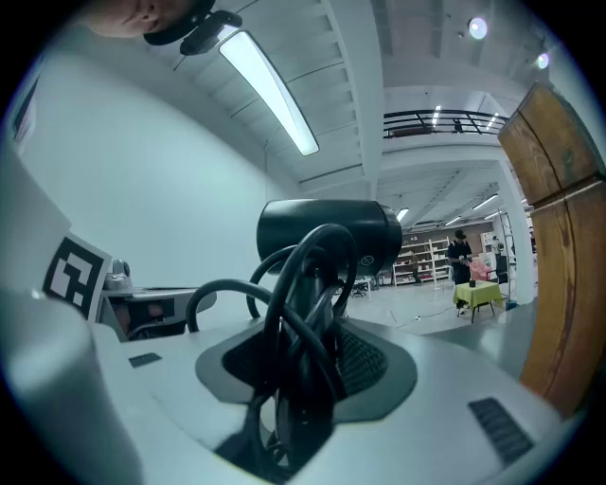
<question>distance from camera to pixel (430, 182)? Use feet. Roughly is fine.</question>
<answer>8</answer>
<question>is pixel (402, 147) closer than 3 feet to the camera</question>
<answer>no</answer>
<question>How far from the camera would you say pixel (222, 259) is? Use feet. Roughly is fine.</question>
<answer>3</answer>
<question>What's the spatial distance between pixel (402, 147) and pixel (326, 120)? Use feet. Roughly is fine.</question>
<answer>4</answer>
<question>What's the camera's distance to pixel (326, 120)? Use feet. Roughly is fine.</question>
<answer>4</answer>
